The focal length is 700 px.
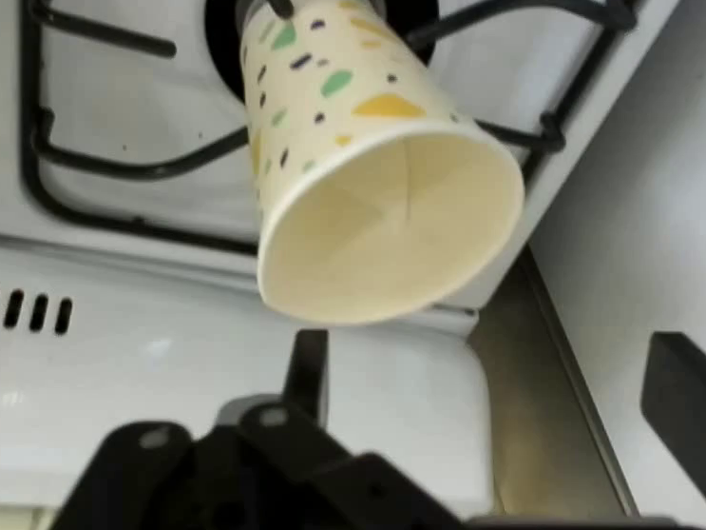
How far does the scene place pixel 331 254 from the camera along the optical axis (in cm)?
22.1

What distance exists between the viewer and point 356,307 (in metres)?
0.224

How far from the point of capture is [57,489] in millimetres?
307

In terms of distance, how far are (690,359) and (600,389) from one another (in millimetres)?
278

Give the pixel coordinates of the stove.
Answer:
[124, 402]

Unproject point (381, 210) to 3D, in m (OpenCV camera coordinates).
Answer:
(0.009, -0.018, 0.228)

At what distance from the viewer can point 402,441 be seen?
0.360m

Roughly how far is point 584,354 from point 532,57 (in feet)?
0.627

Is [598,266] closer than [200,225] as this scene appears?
No

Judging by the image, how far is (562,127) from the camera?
32.2 cm

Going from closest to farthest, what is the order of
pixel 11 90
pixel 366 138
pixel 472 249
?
pixel 366 138
pixel 472 249
pixel 11 90

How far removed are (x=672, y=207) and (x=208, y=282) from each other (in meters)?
0.240

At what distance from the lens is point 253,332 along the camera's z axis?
14.05 inches

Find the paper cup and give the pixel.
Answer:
(370, 146)

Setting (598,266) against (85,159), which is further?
(598,266)

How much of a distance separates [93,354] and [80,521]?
244mm

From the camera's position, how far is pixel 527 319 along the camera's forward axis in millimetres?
451

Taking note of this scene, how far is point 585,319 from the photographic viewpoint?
1.370ft

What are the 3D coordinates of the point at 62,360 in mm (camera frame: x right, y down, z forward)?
(-131, 43, 314)
